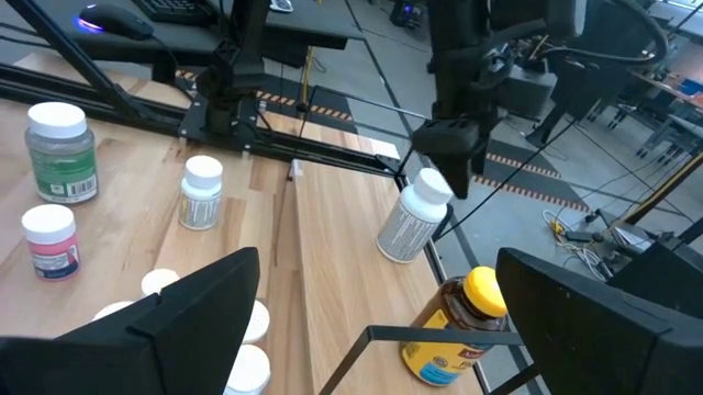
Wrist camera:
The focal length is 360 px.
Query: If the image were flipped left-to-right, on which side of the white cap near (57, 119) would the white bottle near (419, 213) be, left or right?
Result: left
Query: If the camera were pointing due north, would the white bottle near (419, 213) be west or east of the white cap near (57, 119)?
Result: east
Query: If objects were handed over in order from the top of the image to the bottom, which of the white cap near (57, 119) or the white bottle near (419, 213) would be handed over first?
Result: the white cap
